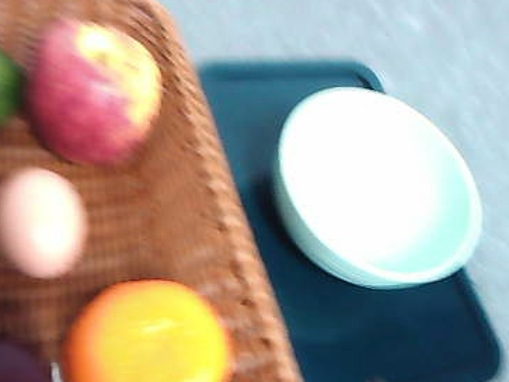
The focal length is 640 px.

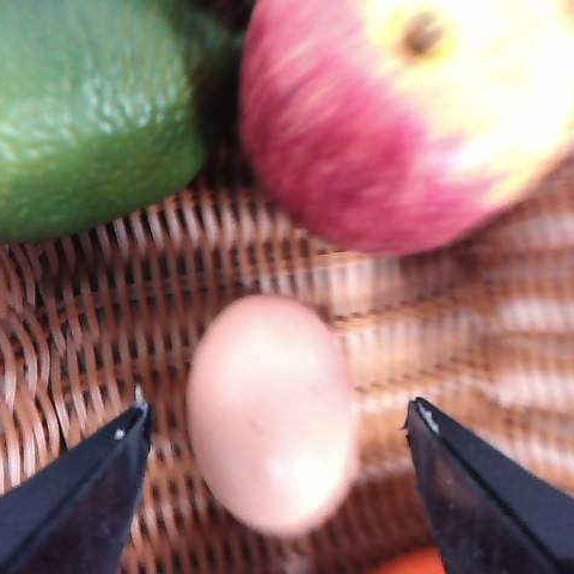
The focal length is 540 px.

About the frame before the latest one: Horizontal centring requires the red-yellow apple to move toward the right.
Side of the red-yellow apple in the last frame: right.
